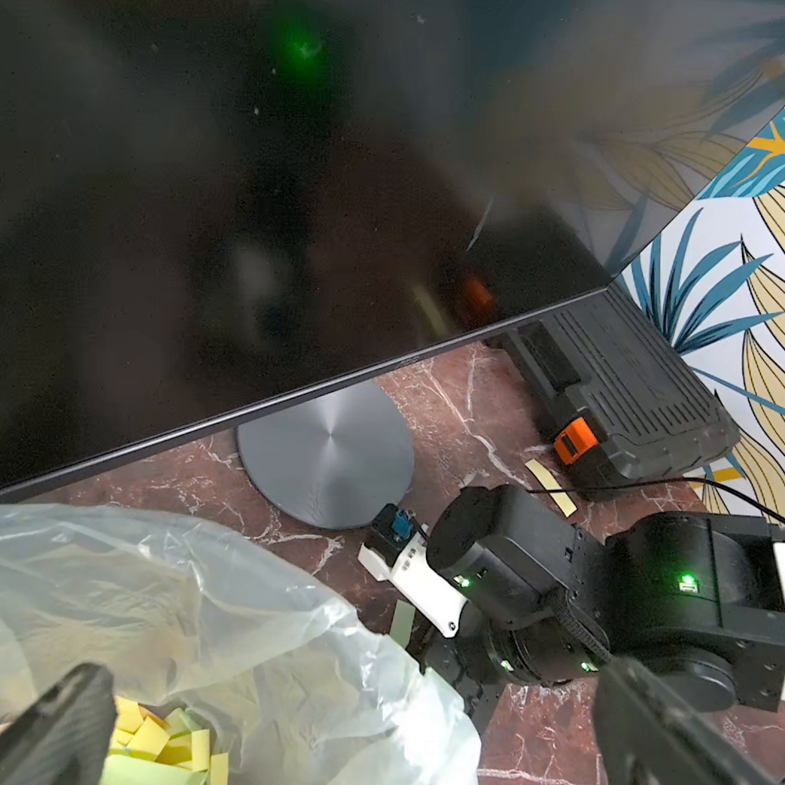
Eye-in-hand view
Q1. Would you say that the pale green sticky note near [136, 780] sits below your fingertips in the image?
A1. yes

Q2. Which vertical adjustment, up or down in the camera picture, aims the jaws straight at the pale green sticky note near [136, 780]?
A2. down

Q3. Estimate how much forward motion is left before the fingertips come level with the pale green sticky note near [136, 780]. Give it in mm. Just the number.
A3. 108

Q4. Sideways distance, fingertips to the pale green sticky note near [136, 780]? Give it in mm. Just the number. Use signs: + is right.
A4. -128

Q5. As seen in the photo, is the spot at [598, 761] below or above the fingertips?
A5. below

